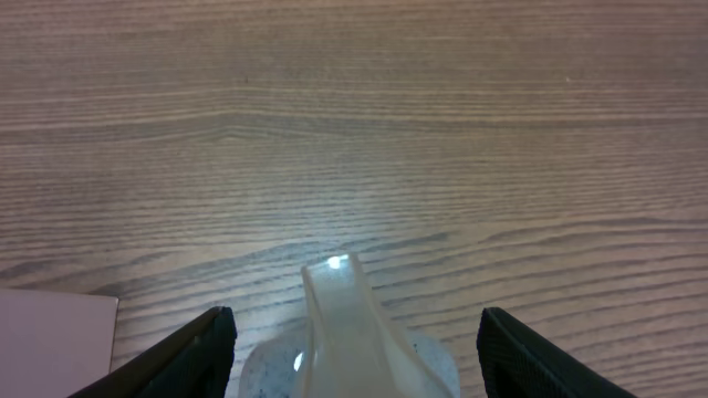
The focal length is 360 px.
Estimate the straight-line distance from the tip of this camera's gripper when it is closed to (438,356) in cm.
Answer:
5.9

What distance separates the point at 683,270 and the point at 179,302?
0.352 meters

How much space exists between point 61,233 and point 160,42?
0.159 metres

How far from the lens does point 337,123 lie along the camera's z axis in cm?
27.2

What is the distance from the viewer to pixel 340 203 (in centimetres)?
25.3

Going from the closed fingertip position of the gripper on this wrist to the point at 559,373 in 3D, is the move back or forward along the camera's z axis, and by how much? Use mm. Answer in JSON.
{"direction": "back", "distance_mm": 34}

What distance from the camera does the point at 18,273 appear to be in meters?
0.220

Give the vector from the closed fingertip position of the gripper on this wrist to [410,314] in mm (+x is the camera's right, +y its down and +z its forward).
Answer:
(39, 41, 139)

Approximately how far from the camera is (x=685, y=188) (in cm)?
28.1

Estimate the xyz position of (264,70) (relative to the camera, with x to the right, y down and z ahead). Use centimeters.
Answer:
(-6.7, -10.0, 28.1)

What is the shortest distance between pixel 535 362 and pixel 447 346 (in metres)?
0.178

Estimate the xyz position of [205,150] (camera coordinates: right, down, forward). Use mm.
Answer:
(-104, -33, 256)

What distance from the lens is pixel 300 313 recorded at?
228 mm

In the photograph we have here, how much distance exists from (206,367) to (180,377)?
1.1 centimetres

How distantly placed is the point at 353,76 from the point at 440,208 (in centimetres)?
12.5

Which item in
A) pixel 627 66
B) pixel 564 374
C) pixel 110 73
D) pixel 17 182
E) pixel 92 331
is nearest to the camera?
pixel 564 374

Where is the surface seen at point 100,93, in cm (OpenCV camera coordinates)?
(-18.6, -7.7, 26.3)

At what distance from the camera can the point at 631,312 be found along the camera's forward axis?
24.6 cm

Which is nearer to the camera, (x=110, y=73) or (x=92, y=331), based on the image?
(x=92, y=331)

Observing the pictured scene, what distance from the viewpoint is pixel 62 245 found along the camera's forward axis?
22.7 cm

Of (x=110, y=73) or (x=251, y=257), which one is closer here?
(x=251, y=257)

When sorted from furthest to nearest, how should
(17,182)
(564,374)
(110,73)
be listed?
(110,73), (17,182), (564,374)

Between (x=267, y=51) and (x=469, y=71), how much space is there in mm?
167

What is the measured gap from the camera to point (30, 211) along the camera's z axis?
232 mm

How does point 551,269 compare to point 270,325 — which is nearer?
point 270,325

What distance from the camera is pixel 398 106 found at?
0.281 meters

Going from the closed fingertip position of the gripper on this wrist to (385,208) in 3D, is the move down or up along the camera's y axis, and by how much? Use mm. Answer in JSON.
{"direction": "up", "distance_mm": 27}
